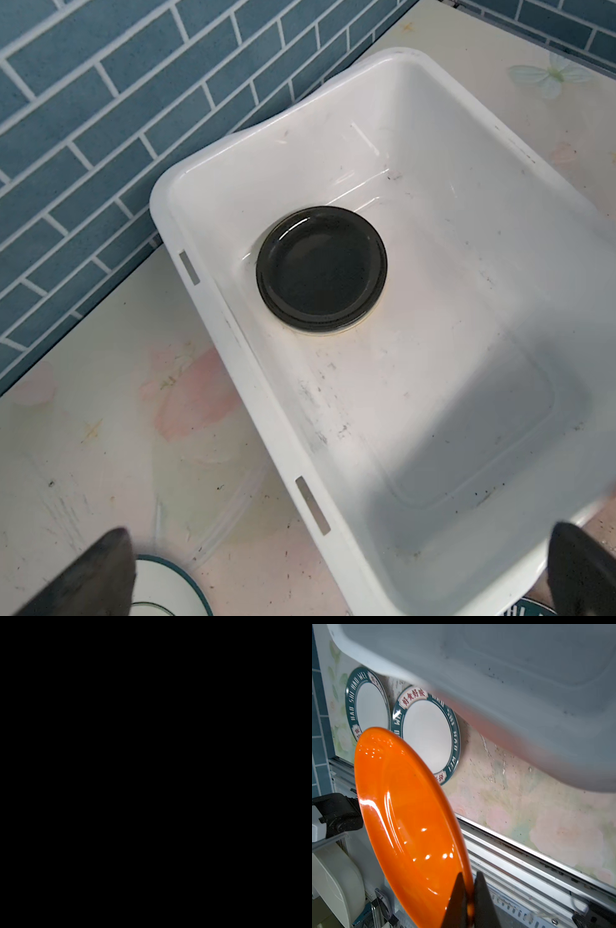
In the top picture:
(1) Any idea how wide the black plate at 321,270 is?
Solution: 15 cm.
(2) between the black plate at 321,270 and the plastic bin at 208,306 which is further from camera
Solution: The black plate.
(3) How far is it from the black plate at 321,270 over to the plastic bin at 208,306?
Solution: 17 cm.
